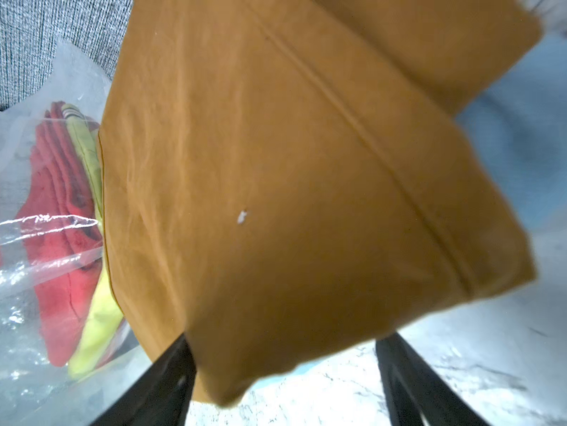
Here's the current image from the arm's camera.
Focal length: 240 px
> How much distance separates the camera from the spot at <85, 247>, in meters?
0.240 meters.
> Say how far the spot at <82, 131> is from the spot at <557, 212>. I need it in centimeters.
About 44.3 centimeters apart.
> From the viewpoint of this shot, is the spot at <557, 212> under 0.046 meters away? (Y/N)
N
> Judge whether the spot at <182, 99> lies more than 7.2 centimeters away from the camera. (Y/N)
Y
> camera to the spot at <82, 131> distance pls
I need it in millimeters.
The spot at <82, 131> sits about 315 millimeters away.
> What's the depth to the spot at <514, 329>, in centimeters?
I'd say 9.8 centimeters.
